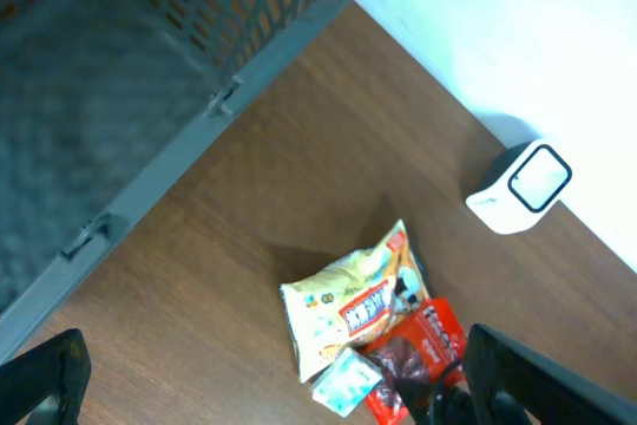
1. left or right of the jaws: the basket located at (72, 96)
Left, that's it.
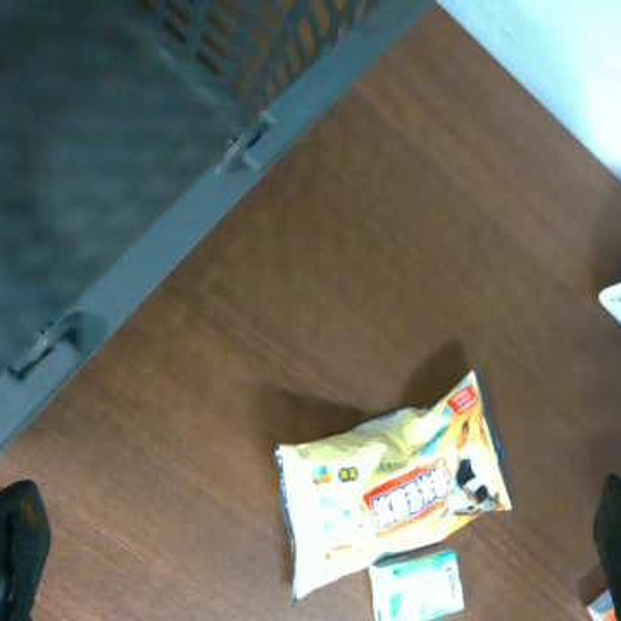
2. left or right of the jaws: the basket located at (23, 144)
Left, that's it.
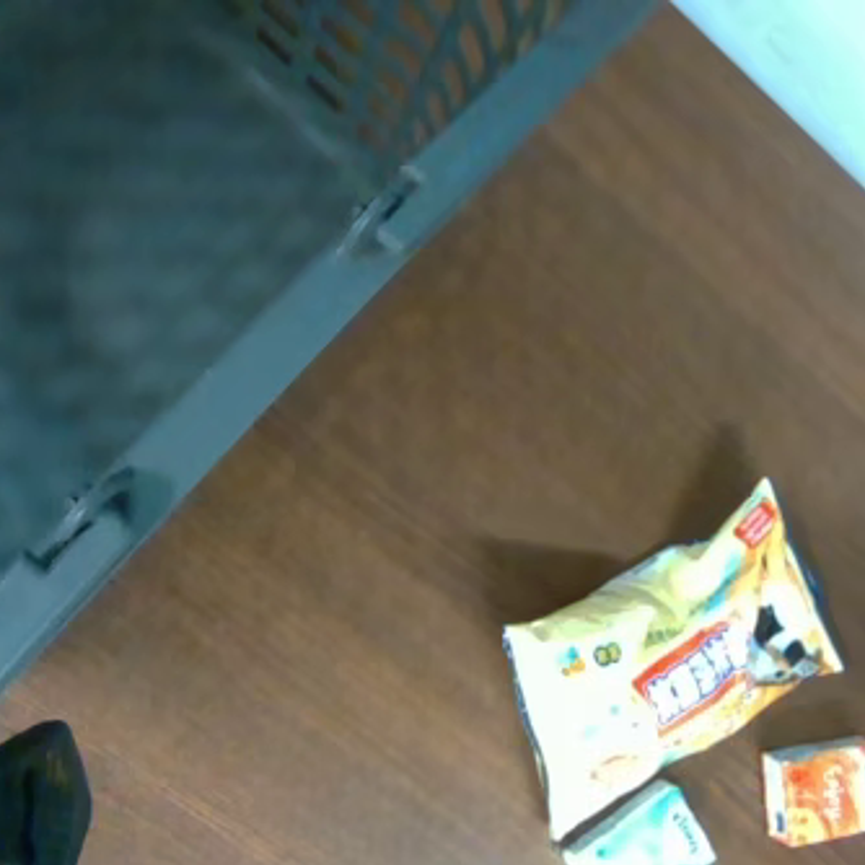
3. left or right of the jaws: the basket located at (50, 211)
Left, that's it.
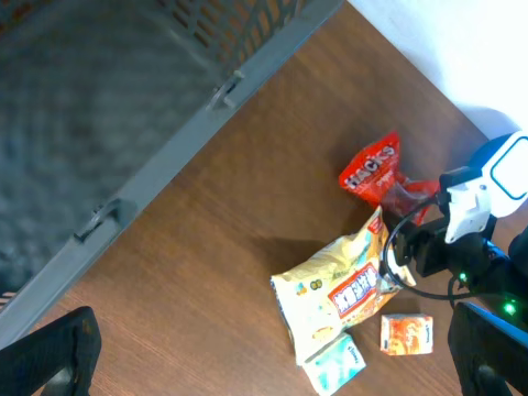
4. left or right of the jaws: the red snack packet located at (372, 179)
Right, that's it.
